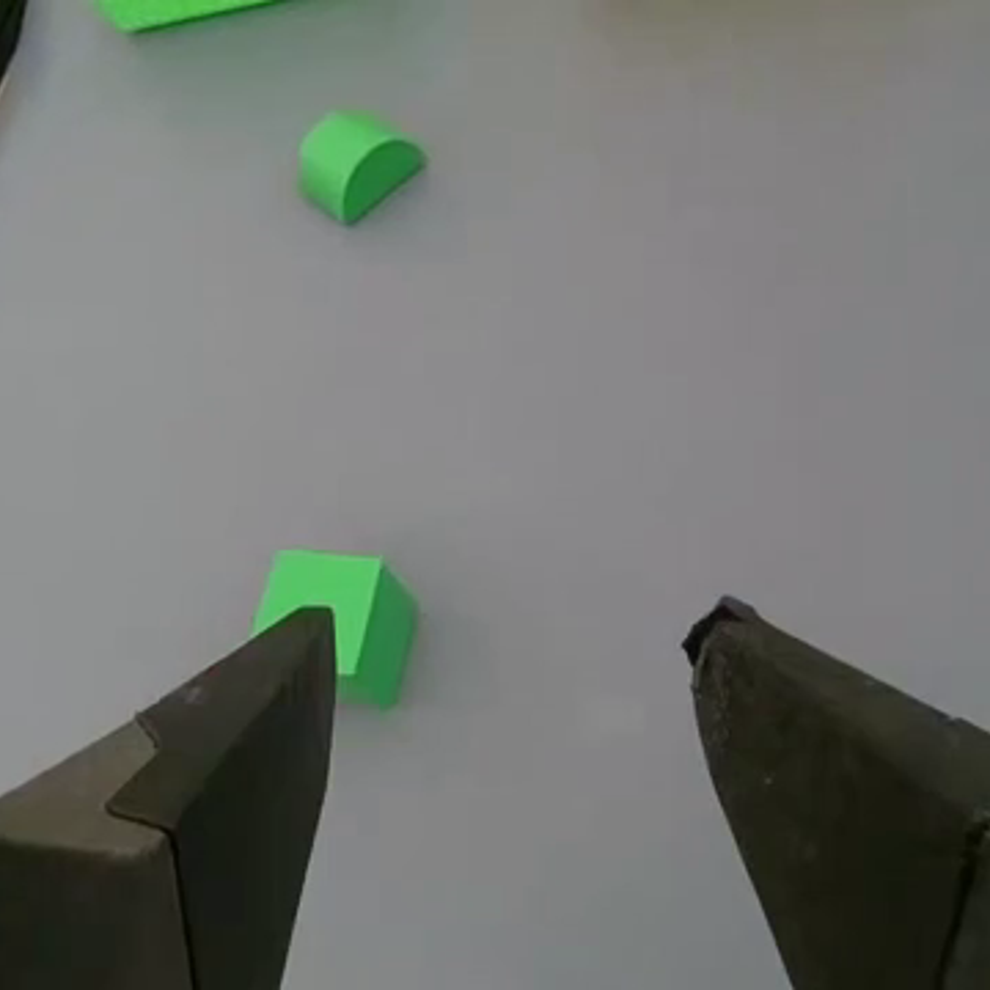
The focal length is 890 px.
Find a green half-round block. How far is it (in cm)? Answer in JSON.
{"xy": [358, 166], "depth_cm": 30.4}
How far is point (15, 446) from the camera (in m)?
0.32
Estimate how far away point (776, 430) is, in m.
0.24
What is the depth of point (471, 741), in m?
0.22
